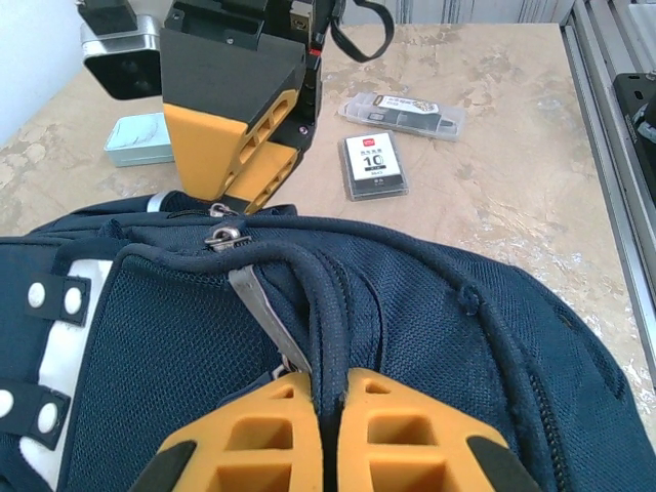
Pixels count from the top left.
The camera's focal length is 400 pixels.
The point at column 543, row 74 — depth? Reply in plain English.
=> Depth: 484 millimetres.
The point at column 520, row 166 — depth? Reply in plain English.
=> Depth: 394 millimetres.
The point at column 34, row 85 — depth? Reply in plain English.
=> Depth: 598 millimetres.
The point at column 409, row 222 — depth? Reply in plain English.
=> Depth: 366 millimetres.
